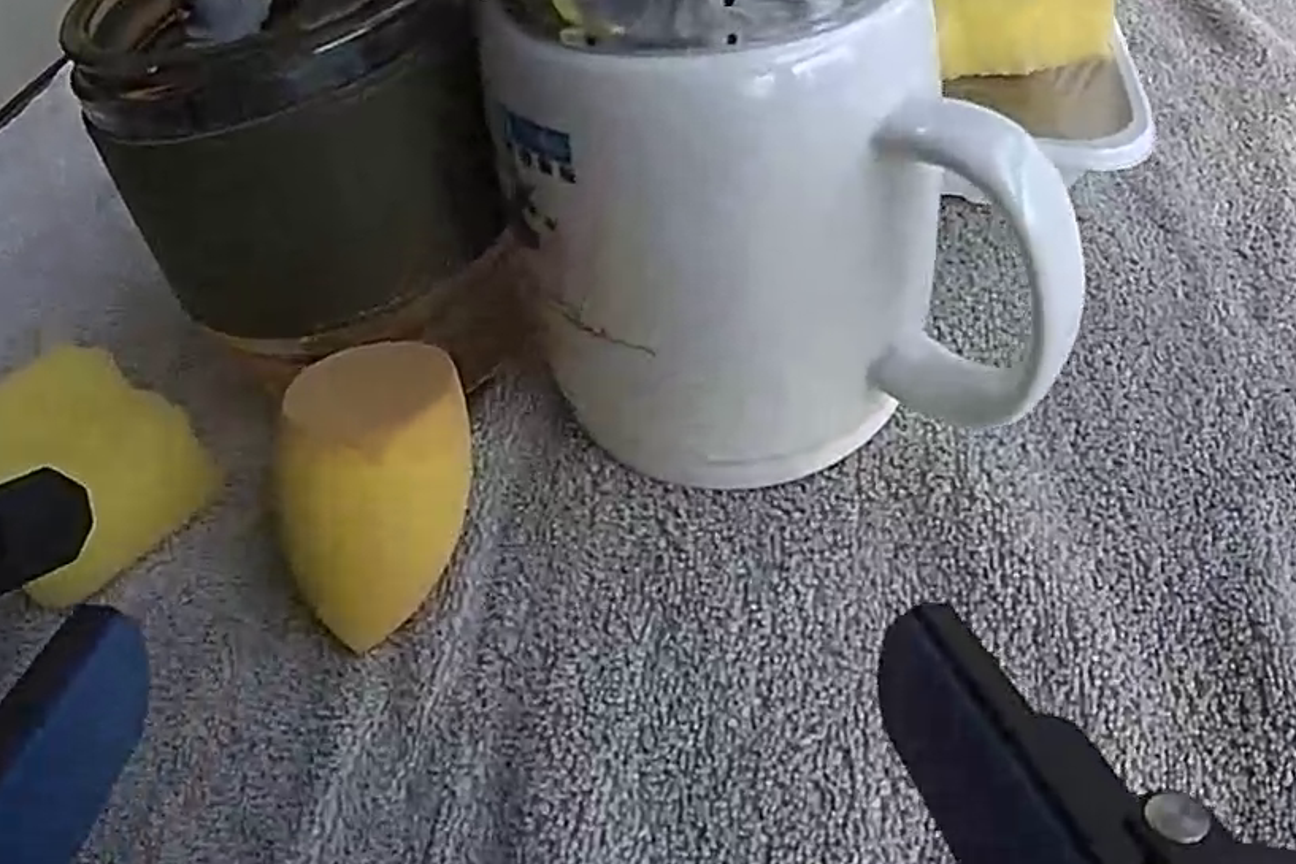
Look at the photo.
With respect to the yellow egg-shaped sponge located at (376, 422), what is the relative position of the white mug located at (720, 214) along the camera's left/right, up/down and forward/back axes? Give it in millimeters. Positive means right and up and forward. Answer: (+57, +35, -26)
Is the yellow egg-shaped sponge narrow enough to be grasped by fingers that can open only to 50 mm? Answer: Yes.
